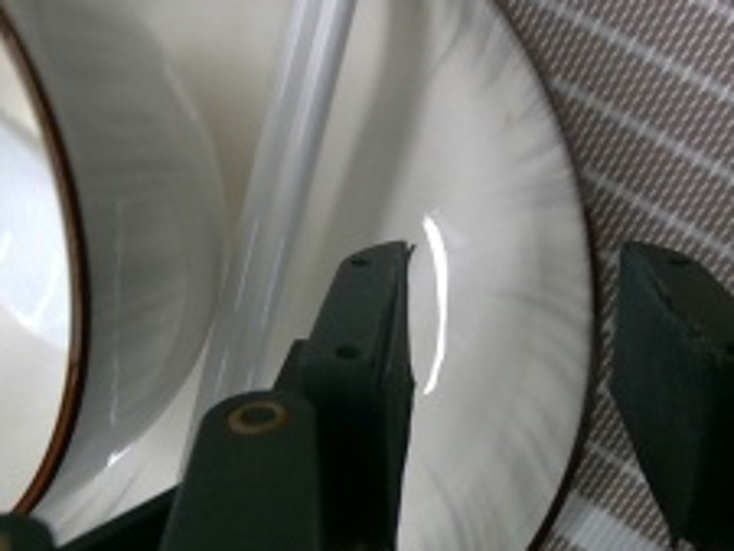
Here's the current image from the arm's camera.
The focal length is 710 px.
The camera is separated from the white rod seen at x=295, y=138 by 15.3 cm.
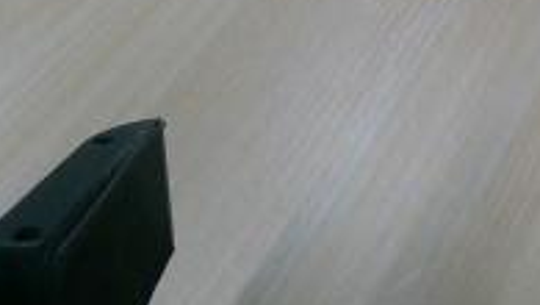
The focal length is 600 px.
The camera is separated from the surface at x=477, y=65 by 14.9 cm.
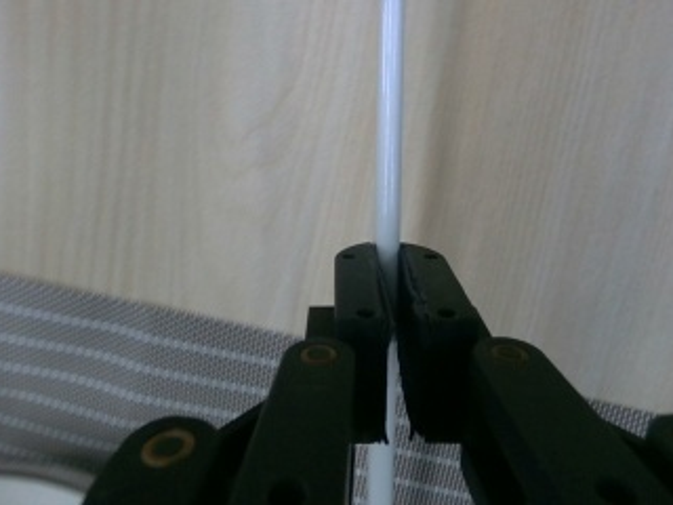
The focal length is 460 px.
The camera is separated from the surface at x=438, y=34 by 15.4 cm.
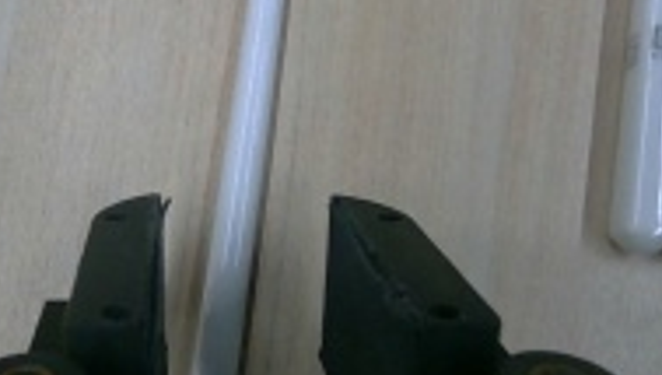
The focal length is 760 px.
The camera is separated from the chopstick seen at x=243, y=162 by 12.1 cm.
